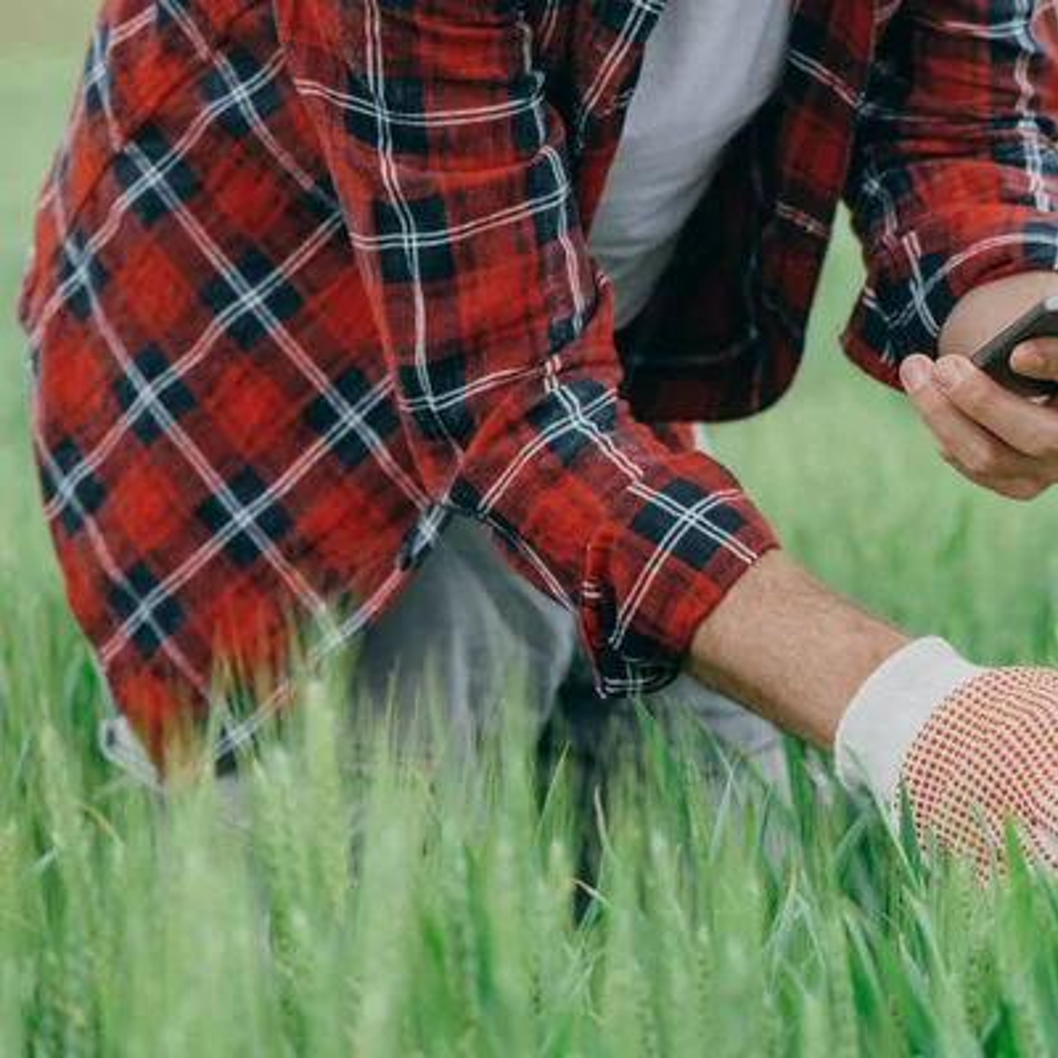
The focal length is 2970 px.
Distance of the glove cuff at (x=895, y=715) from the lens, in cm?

144.2 cm

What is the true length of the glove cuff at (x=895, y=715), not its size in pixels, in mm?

86 mm

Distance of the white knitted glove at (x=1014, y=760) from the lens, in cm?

138.4 cm

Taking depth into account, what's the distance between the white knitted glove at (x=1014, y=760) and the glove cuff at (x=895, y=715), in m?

0.081 m

